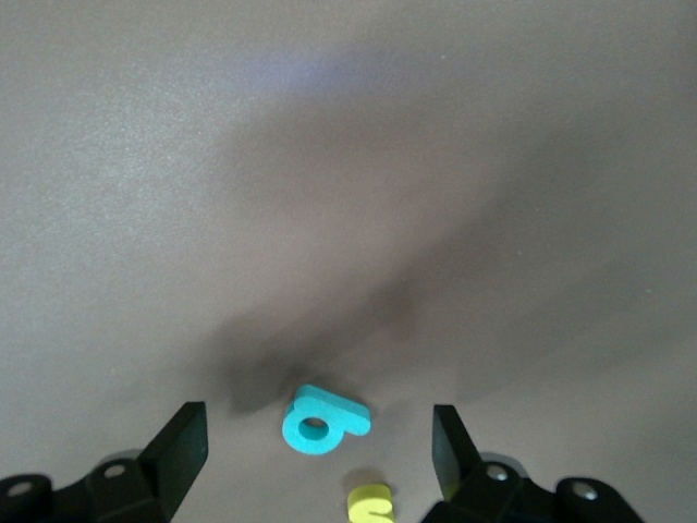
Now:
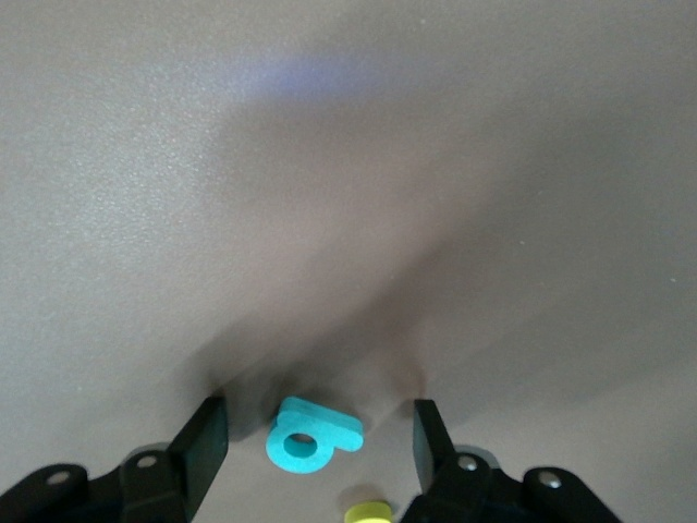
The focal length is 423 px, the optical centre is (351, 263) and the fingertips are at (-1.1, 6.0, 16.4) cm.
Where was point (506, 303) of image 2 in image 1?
[502, 303]
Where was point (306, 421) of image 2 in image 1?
[320, 407]
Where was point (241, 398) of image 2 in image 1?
[252, 384]
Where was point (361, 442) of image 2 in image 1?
[368, 428]
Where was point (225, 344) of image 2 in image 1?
[233, 334]
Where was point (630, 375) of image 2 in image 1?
[612, 368]
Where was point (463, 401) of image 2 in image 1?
[461, 392]
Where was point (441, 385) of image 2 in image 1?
[443, 376]
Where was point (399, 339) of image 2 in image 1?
[404, 334]
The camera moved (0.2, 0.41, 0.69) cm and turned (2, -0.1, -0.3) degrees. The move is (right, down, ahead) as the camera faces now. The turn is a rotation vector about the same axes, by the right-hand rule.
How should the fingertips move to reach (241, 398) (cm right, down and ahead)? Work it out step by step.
Same point in image 1: (252, 384)
Lens distortion: small
Without the rotation = (252, 384) rotated by (-2, 0.1, 0.3) degrees = (251, 400)
Parallax in x = 251 - 241 = 10 px
Pixels from centre = 251 - 351 = -100 px
Depth = (focal length * move right - pixels from centre * move ahead) / parallax = (423 * 0.2 - (-100) * 0.69) / 10 = (84.6 - (-69)) / 10 = 153.6 / 10 = 15.4 cm
Right of the camera = (x - centre x) * depth / focal length = (241 - 351) * 15.4 / 423 = -4.0 cm
Down from the camera = (y - centre y) * depth / focal length = (398 - 263) * 15.4 / 423 = 4.9 cm
From the fingertips = (right, down, depth) - fingertips = (-4.0, 4.9, 15.4) - (-1.1, 6.0, 16.4) = (-2.9, -1.1, -1.0) cm
Is that point where the fingertips would close? maybe
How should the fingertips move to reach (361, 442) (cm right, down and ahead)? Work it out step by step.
Same point in image 1: (368, 428)
Lens distortion: small
Without the rotation = (368, 428) rotated by (-2, 0.1, 0.3) degrees = (368, 445)
Parallax in x = 368 - 361 = 7 px, too small to triangulate
Depth: about 14.9 cm
Right of the camera = (x - centre x) * depth / focal length = (361 - 351) * 14.9 / 423 = 0.4 cm
Down from the camera = (y - centre y) * depth / focal length = (442 - 263) * 14.9 / 423 = 6.3 cm
From the fingertips = (right, down, depth) - fingertips = (0.4, 6.3, 14.9) - (-1.1, 6.0, 16.4) = (1.5, 0.3, -1.5) cm
Is that point where the fingertips would close? yes
